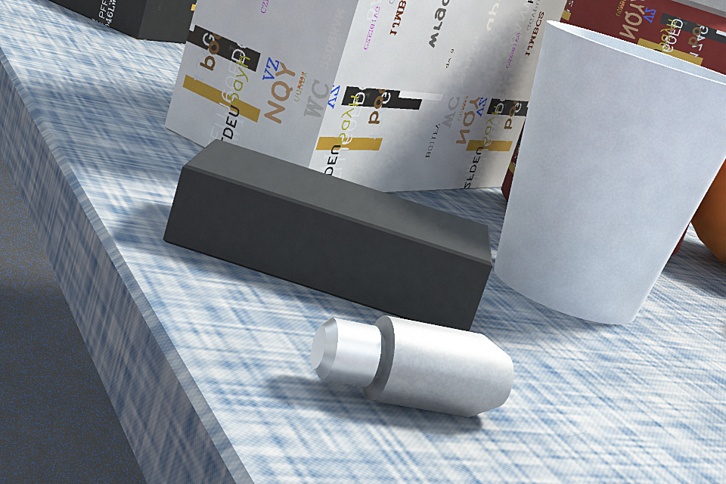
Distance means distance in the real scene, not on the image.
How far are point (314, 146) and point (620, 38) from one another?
0.127 m

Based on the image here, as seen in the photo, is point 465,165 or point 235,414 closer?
point 235,414

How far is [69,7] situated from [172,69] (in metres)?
0.105

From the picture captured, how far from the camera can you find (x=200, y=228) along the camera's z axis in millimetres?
308

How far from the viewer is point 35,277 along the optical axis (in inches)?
73.38

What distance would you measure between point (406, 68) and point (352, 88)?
0.030 metres

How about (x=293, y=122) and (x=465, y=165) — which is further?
(x=465, y=165)

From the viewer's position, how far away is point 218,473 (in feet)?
0.701

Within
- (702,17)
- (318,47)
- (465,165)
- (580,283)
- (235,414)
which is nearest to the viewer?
(235,414)

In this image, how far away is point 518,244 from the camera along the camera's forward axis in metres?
0.366

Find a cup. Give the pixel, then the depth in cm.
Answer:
[607, 172], 34.2 cm

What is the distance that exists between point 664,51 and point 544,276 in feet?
0.384

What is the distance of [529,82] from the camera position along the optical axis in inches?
19.45

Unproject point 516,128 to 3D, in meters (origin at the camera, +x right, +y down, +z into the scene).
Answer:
(0.068, -0.050, 0.502)

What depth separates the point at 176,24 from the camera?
2.001 feet

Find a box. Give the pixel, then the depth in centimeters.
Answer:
(330, 235), 30.5 centimeters

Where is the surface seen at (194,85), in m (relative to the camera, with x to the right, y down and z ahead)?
(-0.062, -0.057, 0.419)

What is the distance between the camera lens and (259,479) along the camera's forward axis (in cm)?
20.6

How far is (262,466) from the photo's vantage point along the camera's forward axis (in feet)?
0.692
